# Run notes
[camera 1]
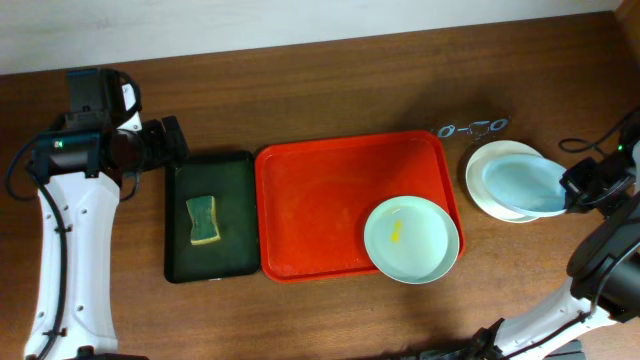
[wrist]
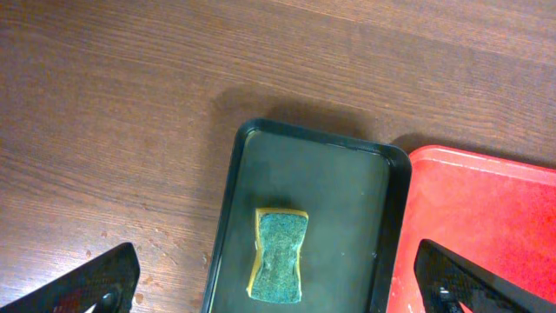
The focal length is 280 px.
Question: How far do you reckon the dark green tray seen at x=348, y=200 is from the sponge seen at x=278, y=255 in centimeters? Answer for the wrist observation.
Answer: around 10 cm

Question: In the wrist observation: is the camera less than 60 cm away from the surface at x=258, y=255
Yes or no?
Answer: yes

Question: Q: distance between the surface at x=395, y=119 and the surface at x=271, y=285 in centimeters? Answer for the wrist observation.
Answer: around 24 cm

